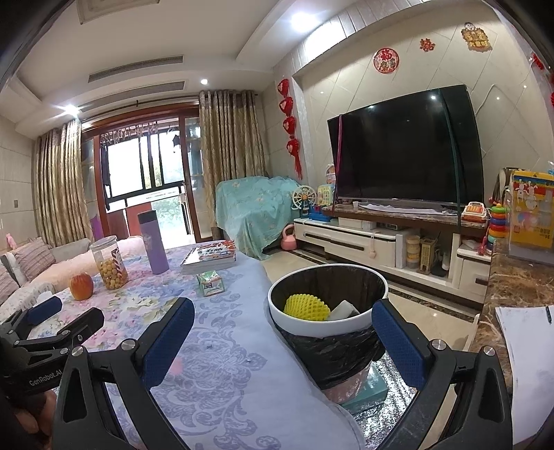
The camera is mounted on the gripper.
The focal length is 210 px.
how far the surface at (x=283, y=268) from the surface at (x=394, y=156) 117.2 cm
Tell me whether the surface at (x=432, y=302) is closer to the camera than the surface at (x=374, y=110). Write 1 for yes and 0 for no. 1
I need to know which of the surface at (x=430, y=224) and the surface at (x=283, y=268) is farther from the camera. The surface at (x=283, y=268)
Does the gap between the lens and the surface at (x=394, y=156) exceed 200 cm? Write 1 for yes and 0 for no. 0
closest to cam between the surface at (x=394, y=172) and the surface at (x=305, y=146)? The surface at (x=394, y=172)
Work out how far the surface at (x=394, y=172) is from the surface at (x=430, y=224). 46.1 cm
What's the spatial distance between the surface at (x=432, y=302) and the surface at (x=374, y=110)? 126.0 cm
